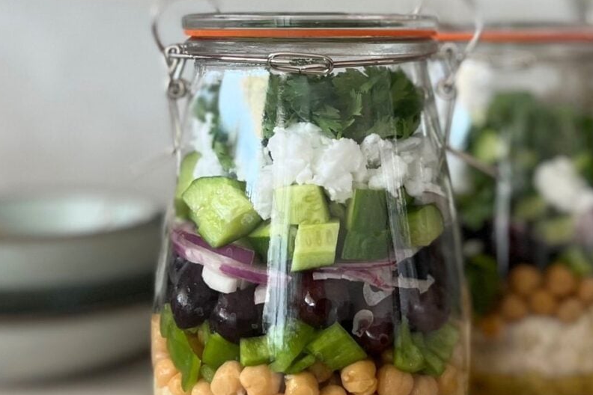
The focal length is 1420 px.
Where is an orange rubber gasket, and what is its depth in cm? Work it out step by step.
Pixel: (309, 33)
Endpoints: (183, 31), (435, 33)
Apparent size = √((435 − 183)² + (33 − 31)²) = 252 px
Physical size ≈ 8.1 cm
Depth = focal length × physical size ÷ apparent size = 1420 × 8.1 ÷ 252 = 45.6 cm
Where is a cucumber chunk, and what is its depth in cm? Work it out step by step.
Pixel: (220, 210)
Endpoints: (192, 183), (245, 235)
Apparent size = √((245 − 192)² + (235 − 183)²) = 74 px
Physical size ≈ 2.4 cm
Depth = focal length × physical size ÷ apparent size = 1420 × 2.4 ÷ 74 = 46.1 cm
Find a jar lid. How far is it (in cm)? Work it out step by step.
Pixel: (309, 25)
Endpoints: (183, 25), (435, 27)
Apparent size = √((435 − 183)² + (27 − 25)²) = 252 px
Physical size ≈ 8.1 cm
Depth = focal length × physical size ÷ apparent size = 1420 × 8.1 ÷ 252 = 45.6 cm
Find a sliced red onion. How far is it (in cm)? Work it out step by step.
Pixel: (220, 261)
Endpoints: (171, 242), (284, 280)
Apparent size = √((284 − 171)² + (280 − 242)²) = 119 px
Physical size ≈ 4.0 cm
Depth = focal length × physical size ÷ apparent size = 1420 × 4.0 ÷ 119 = 47.7 cm
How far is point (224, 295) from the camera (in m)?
0.466
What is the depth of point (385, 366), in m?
0.471
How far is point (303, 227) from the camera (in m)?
0.457
